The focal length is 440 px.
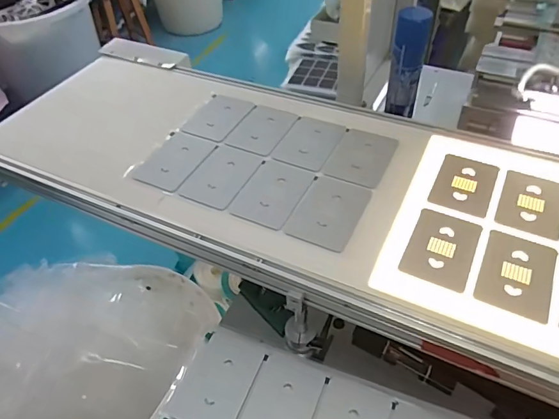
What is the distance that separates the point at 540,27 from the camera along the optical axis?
907mm

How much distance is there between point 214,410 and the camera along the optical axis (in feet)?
1.741

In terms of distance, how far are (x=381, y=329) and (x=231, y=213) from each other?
0.234m

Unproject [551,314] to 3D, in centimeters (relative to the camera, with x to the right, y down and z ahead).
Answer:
(28.1, 10.9, 45.6)

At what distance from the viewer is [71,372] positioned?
61.6 centimetres

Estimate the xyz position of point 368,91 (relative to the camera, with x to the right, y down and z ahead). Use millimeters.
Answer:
(220, -291, 1089)

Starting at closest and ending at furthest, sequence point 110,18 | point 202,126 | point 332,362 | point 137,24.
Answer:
point 332,362 < point 202,126 < point 110,18 < point 137,24

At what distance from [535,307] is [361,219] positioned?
211 millimetres

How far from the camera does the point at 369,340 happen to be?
60.9 cm

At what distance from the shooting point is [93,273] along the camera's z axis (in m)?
0.833

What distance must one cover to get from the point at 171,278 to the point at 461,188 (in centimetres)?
60.1

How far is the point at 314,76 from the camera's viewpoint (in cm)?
148.8

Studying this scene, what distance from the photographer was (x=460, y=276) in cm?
49.1

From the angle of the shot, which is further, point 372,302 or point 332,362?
point 332,362

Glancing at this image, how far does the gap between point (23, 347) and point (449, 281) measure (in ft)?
1.766

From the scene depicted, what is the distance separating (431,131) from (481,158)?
0.091m

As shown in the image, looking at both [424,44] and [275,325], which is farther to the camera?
[424,44]

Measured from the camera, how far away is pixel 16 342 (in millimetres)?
576

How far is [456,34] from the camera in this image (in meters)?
2.442

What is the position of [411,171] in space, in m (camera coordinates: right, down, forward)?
(0.183, -0.053, 0.614)

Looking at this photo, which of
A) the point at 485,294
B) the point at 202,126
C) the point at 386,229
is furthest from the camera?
the point at 202,126

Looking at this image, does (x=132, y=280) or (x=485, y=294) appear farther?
(x=132, y=280)

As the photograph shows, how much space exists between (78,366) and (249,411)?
266 millimetres
